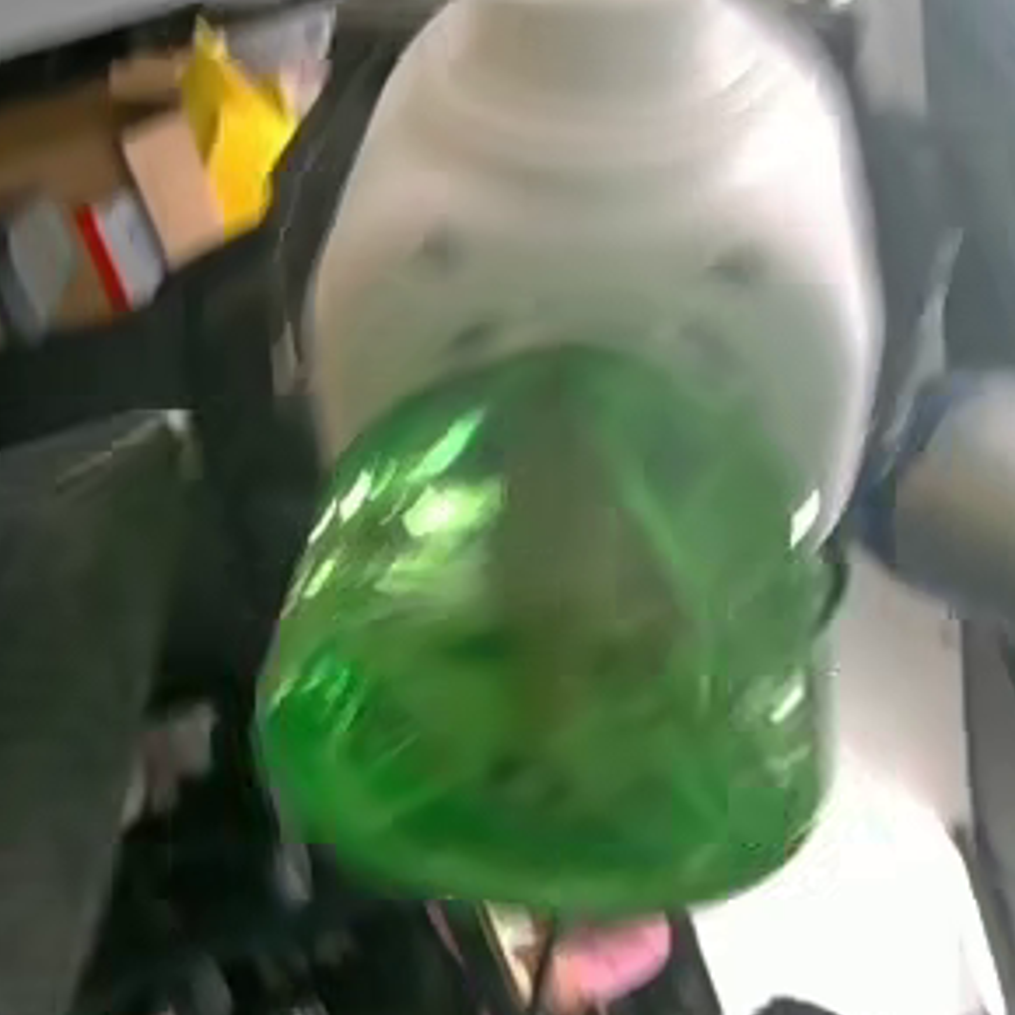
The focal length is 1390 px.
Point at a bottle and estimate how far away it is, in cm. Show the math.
Location: (544, 642)
Endpoints: (535, 909), (558, 349)
Size in the image = sqrt((558 - 535)**2 + (909 - 349)**2) = 560 px
Physical size ~ 3.8 cm
Depth = focal length * physical size / size in the image = 1390 * 3.8 / 560 = 9.4 cm
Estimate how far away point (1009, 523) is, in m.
0.33
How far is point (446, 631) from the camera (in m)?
0.09
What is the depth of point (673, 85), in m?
0.11
